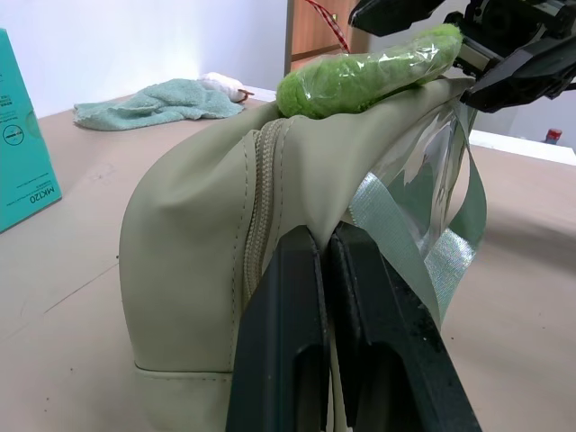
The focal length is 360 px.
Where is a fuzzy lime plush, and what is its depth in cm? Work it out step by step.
Position in the image: (345, 83)
Opposite edges: (277, 102), (457, 52)
Size in the image = √((457 - 277)² + (102 - 52)²) = 187 px
True size ≈ 7.2 cm
Distance from the camera = focal length × true size / size in the image = 360 × 7.2 / 187 = 13.9 cm
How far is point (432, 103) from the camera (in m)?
0.148
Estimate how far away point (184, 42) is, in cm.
80.2
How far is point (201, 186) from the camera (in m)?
0.113
